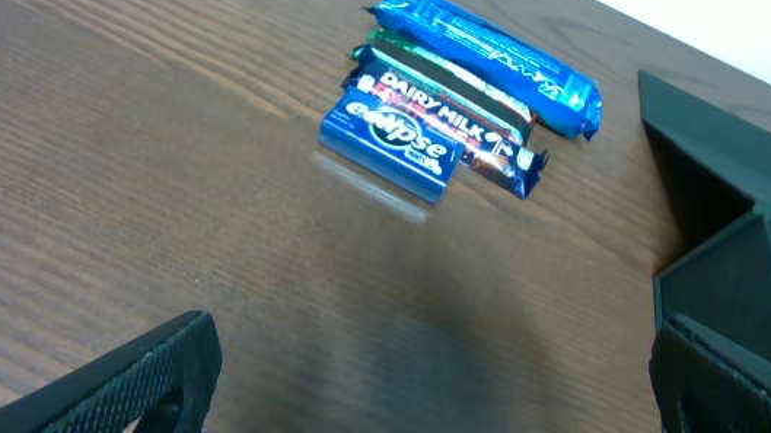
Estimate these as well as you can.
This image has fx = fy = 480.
Q: Along the gripper's pointing direction, would the shiny blue foil packet at (560,92) lie beyond a 10 centimeters advance? Answer yes or no.
A: yes
Q: With a tolerance of 2 centimeters, is the gripper pointed at the blue wrapper at (372,133)? Answer yes or no.
A: no
Q: teleop check: sideways distance from claw to the shiny blue foil packet at (560,92)? Report lengths in centimeters.
A: right: 8.9 centimeters
Q: 40 centimeters forward along the gripper axis — would that still leave it short of the blue wrapper at (372,133)? Answer yes or no.
A: no
